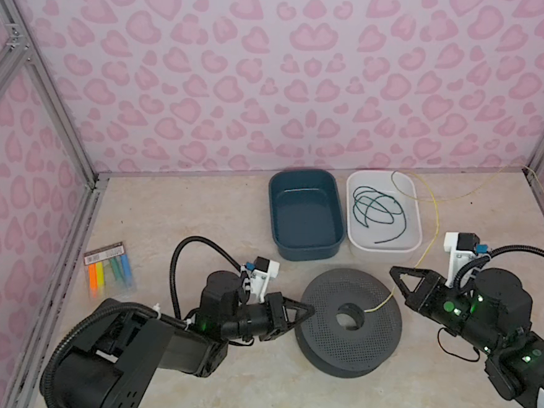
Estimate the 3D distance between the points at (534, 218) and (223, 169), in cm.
81.0
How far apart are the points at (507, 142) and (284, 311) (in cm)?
77.5
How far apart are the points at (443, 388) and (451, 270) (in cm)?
30.0
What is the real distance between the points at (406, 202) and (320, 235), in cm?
24.2
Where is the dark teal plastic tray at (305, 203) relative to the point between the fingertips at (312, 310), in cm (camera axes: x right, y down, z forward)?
-0.3, -20.9, 29.6
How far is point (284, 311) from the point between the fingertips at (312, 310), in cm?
6.4
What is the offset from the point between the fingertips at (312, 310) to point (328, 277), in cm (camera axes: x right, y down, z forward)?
3.4, -5.7, 3.8
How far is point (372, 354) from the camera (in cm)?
84.9
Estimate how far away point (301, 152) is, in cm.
122.6
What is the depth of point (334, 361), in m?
0.840
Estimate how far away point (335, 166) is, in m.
1.260
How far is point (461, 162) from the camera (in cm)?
124.9
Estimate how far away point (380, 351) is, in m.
0.855
